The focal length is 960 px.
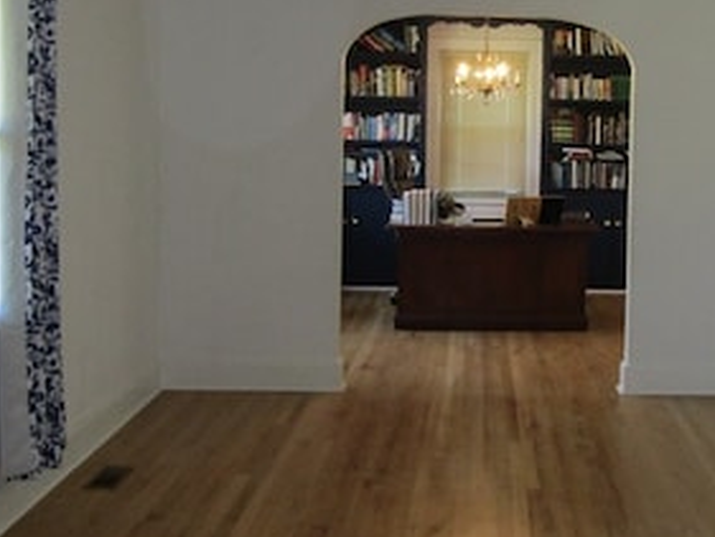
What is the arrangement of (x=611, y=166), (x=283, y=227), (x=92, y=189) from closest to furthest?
(x=92, y=189) < (x=283, y=227) < (x=611, y=166)

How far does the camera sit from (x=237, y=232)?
538 cm

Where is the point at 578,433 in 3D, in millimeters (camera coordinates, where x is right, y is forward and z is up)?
(1061, 4615, -789)

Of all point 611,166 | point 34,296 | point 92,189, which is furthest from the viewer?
point 611,166

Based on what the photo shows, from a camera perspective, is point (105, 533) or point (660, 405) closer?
point (105, 533)

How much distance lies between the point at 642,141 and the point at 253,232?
7.08 ft

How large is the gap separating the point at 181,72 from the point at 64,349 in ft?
5.42

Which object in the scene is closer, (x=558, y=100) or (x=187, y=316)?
(x=187, y=316)

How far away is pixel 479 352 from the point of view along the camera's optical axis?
6283 millimetres

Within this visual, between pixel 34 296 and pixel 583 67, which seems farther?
pixel 583 67

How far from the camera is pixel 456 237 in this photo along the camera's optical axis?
6881 mm

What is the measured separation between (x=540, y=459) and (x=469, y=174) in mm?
4838

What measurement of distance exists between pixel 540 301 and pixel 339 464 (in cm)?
292

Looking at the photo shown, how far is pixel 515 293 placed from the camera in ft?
22.6

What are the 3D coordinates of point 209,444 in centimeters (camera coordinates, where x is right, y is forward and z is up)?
(-63, 467, -77)

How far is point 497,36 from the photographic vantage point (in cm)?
849

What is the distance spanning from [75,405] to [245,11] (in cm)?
212

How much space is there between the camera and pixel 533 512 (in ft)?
12.3

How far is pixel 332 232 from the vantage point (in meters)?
5.33

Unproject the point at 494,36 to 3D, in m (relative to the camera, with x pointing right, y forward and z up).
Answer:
(1.23, 8.49, 2.09)

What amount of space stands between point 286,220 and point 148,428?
1.22 metres

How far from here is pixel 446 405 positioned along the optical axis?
5132 mm

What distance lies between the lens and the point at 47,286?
379 cm
